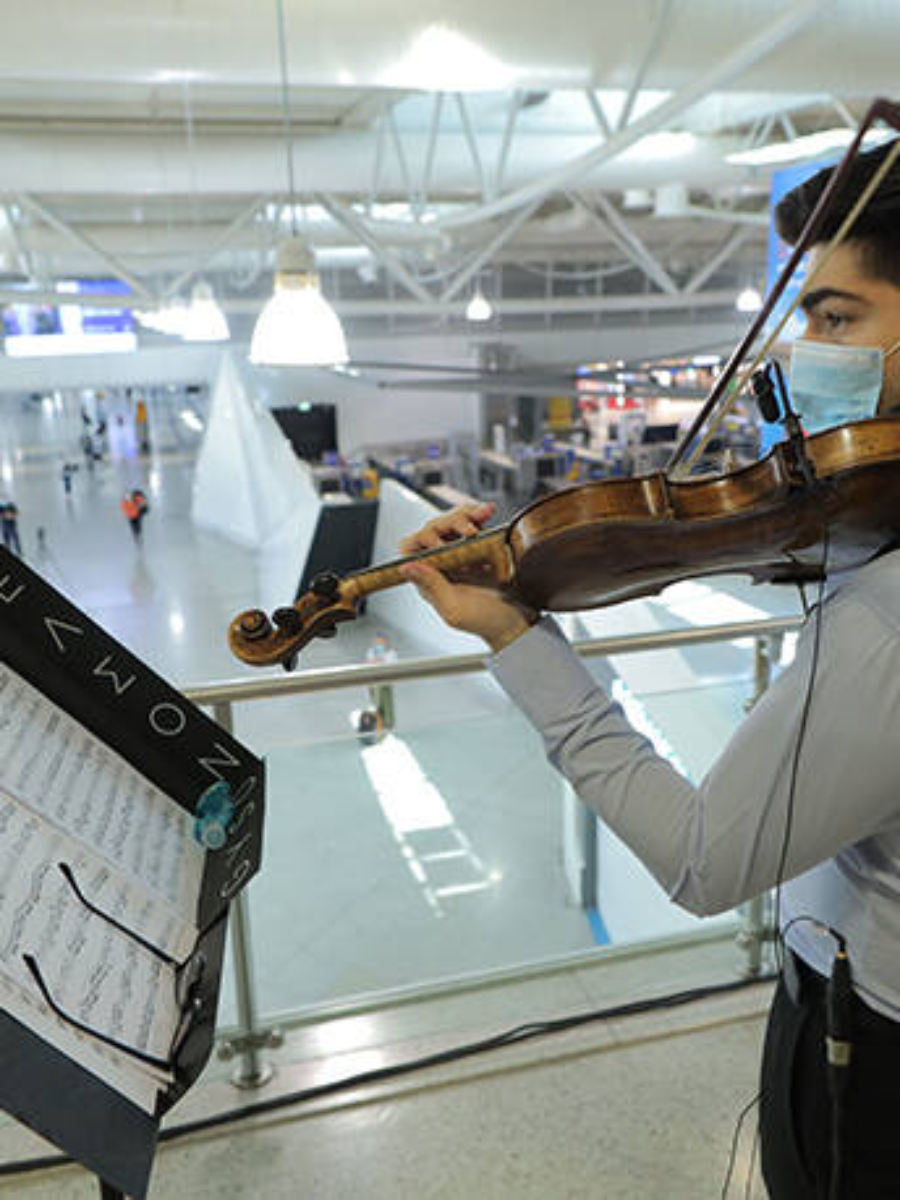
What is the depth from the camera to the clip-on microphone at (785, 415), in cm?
95.7
